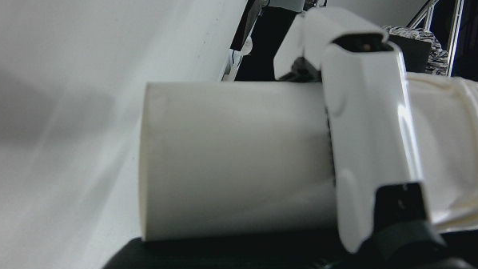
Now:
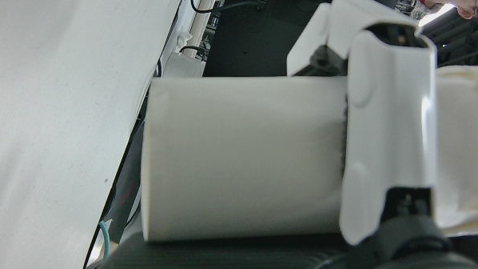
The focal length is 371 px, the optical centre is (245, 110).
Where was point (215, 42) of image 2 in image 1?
hidden
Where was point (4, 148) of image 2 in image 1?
out of view
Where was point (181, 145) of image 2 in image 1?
moved
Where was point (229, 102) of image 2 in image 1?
moved
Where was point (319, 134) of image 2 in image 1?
moved
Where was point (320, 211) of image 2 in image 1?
moved
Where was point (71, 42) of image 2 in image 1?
out of view
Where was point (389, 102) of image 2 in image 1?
moved
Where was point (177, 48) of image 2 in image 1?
hidden
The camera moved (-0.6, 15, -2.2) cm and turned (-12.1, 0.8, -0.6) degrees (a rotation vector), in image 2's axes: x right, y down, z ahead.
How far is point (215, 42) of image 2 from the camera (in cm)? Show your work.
Match in image 1: hidden, so can't triangulate
Depth by eye ≈ 71.3 cm
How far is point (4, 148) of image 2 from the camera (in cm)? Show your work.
Match in image 1: out of view, so can't triangulate
Depth by eye ≈ 23.9 cm
